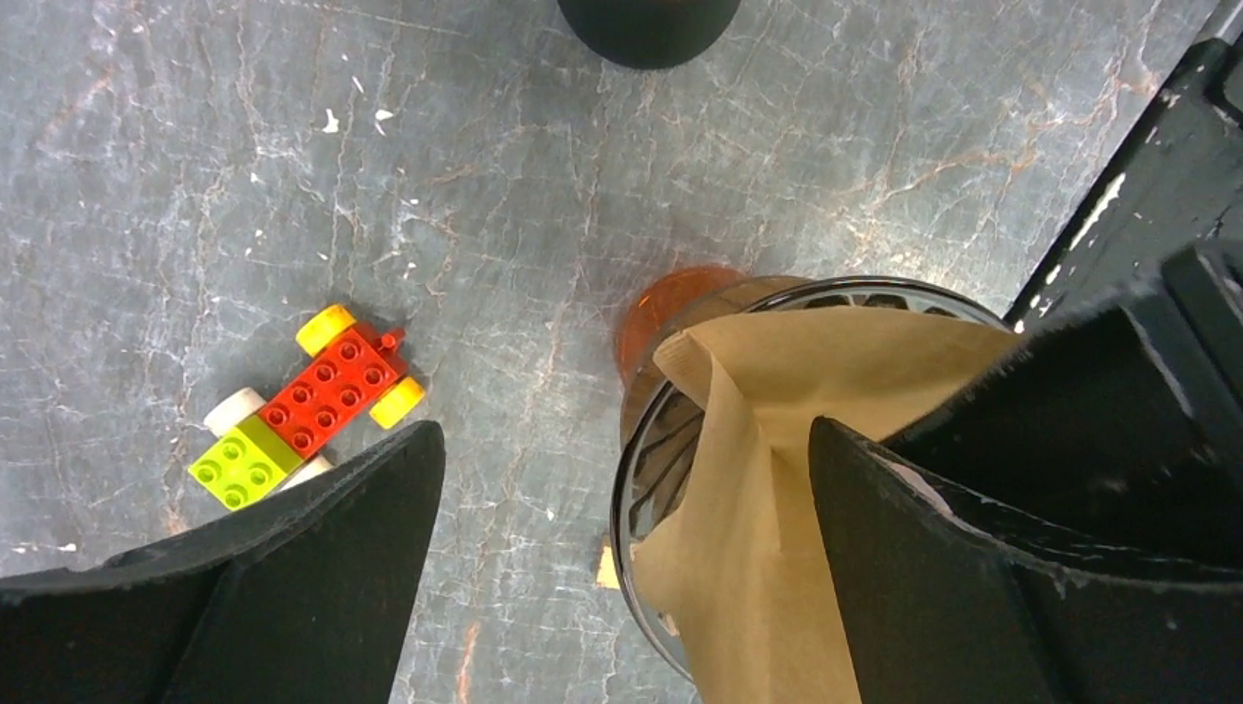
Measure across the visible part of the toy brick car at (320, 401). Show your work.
Real span ≈ 11.0 cm
Edge pixels: (217, 496), (399, 330)
Apparent span = √((399 - 217)² + (496 - 330)²) = 246 px
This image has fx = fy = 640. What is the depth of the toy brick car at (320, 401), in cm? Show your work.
Distance from the camera = focal length · real span / apparent span = 640 · 11.0 / 246 = 28.6 cm
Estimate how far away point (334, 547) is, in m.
0.093
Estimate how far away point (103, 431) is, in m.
0.325
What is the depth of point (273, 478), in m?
0.288
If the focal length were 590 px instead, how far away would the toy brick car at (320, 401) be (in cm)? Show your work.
Distance from the camera = focal length · real span / apparent span = 590 · 11.0 / 246 = 26.4 cm
